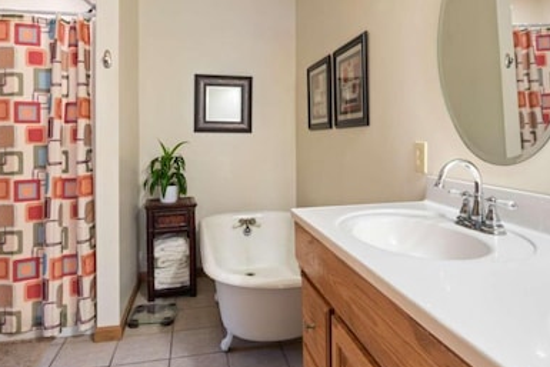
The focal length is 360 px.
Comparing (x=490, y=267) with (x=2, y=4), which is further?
(x=2, y=4)

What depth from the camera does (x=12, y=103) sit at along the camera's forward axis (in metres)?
2.09

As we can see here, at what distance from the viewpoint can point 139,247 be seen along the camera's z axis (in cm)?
300

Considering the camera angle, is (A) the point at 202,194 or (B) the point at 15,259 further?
(A) the point at 202,194

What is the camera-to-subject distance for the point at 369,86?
1.84 meters

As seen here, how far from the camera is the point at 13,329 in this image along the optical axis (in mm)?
2235

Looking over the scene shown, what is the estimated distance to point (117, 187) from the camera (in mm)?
2209

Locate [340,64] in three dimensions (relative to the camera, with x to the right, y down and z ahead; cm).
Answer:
(41, -74, 217)

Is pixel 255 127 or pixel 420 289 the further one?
pixel 255 127

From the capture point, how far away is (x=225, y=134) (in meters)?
3.14

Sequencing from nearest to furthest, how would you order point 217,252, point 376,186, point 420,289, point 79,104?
point 420,289, point 376,186, point 79,104, point 217,252

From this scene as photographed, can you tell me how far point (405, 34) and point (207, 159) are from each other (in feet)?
6.62

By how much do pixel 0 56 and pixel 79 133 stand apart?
0.60 metres

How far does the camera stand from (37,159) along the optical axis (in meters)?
2.18

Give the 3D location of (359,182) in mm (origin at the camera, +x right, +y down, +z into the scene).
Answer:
(470, -18, 2025)

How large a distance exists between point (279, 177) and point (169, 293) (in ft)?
4.21

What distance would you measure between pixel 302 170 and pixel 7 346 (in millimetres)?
2228

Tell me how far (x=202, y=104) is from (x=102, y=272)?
1.50m

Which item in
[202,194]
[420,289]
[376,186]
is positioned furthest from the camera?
[202,194]

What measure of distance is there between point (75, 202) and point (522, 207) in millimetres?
2260

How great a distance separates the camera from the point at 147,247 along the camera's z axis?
8.64 feet

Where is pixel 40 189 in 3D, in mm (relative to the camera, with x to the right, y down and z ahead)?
(-1393, 22, 2195)

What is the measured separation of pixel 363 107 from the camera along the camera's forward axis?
6.18 feet
